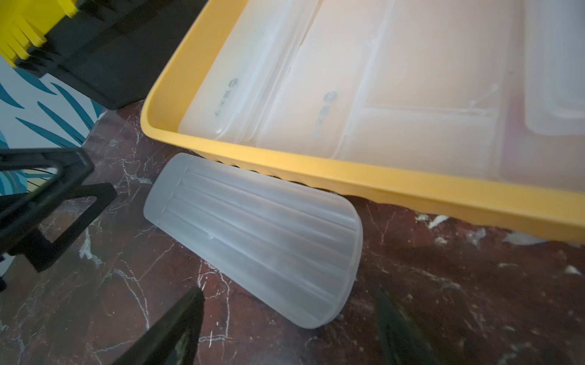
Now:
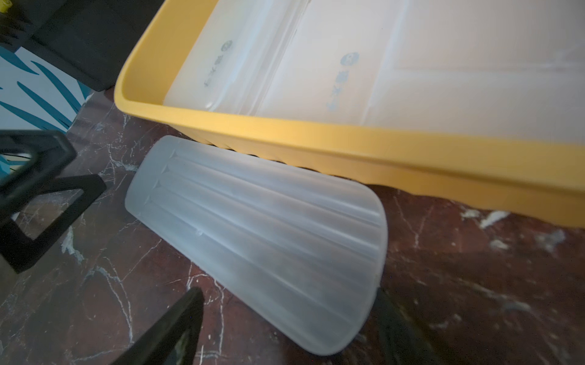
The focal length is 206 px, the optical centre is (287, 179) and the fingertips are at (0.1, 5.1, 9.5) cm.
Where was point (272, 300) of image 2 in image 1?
[272, 289]
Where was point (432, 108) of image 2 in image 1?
[389, 138]
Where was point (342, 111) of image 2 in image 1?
[324, 139]
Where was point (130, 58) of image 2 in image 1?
[153, 90]
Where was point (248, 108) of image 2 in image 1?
[250, 133]
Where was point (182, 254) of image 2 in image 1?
[195, 254]
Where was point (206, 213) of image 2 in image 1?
[216, 220]
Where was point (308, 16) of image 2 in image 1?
[299, 57]
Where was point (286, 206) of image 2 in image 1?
[282, 214]
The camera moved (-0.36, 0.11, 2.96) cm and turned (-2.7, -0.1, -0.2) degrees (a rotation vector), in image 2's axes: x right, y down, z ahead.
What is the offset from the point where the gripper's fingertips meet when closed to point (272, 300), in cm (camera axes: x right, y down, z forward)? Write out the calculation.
Same point in image 1: (272, 289)
Lens distortion: small
With the camera's turn undone = (272, 289) rotated by (2.7, 0.1, 0.2) degrees = (272, 277)
Parallax in y = 277 - 300 = -23 px
Pixels from centre = 277 - 179 = 98 px
Depth = (focal length · move down - pixels from centre · move ahead) / parallax = (206 · 0.11 - 98 · 2.96) / (-23) = (22.66 - 290.08) / (-23) = -267.42 / (-23) = 11.6 cm
Right of the camera ≈ -0.8 cm
Down from the camera ≈ 6.4 cm
Offset = (right, down, depth) - fingertips = (-0.8, 6.4, 11.6) - (0.1, 5.1, 9.5) = (-0.9, 1.3, 2.1) cm
Between the fingers? no
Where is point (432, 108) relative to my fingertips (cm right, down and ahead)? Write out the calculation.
Same point in image 1: (389, 138)
Lens distortion: small
With the camera's turn undone = (389, 138) rotated by (2.7, 0.1, 0.2) degrees = (391, 128)
Parallax in x = 391 - 432 = -41 px
Pixels from centre = 391 - 287 = 104 px
Depth = (focal length · move right - pixels from centre · move ahead) / parallax = (206 · (-0.36) - 104 · 2.96) / (-41) = (-74.16 - 307.84) / (-41) = -382 / (-41) = 9.3 cm
Right of the camera ≈ 6.6 cm
Down from the camera ≈ -3.0 cm
Offset = (right, down, depth) - fingertips = (6.6, -3.0, 9.3) - (0.1, 5.1, 9.5) = (6.5, -8.1, -0.2) cm
Between the fingers? no
